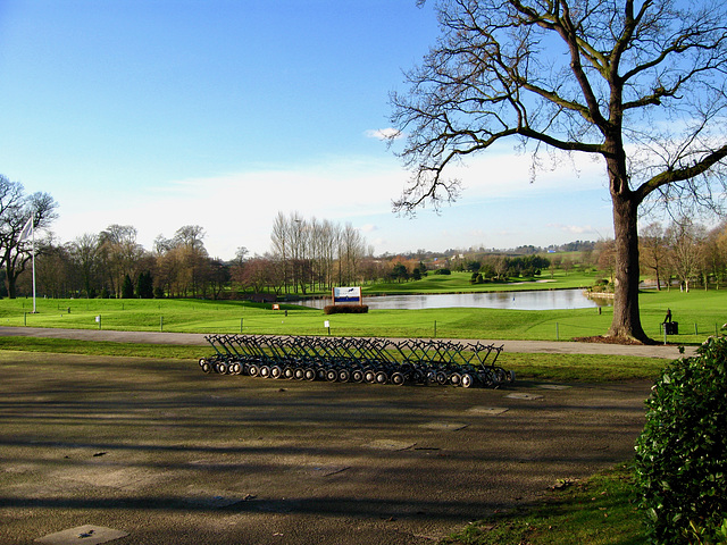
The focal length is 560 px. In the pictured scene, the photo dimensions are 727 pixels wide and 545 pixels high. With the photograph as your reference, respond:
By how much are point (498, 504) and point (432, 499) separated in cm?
74

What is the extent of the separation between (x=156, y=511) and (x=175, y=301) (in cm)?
6513

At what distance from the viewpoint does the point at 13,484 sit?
730 centimetres

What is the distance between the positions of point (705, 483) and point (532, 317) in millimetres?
34602

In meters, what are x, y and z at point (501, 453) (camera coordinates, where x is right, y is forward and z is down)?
(2.02, 8.16, 2.65)

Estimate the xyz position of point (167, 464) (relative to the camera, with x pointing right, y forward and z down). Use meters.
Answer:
(-2.81, 8.02, 2.76)

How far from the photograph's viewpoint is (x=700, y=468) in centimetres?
380

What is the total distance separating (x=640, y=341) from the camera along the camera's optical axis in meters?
21.9

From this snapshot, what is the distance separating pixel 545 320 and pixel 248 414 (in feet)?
93.7

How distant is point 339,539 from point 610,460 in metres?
4.34

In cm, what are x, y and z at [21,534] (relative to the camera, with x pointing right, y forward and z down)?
(-348, 568, 266)

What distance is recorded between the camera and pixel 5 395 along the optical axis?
14.1 m

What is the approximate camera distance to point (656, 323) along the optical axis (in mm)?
32938

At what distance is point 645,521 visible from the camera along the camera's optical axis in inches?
158

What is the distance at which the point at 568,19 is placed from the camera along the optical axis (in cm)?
2134

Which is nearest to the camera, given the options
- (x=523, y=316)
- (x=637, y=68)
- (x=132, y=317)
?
(x=637, y=68)

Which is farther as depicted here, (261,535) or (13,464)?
(13,464)

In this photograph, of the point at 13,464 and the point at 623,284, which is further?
the point at 623,284

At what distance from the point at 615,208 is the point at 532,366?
938cm

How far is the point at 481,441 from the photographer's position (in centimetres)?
888

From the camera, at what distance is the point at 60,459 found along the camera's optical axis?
27.5 ft

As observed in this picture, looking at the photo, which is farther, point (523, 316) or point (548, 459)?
point (523, 316)

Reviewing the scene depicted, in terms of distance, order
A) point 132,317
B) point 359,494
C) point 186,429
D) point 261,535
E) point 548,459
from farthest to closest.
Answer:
point 132,317
point 186,429
point 548,459
point 359,494
point 261,535
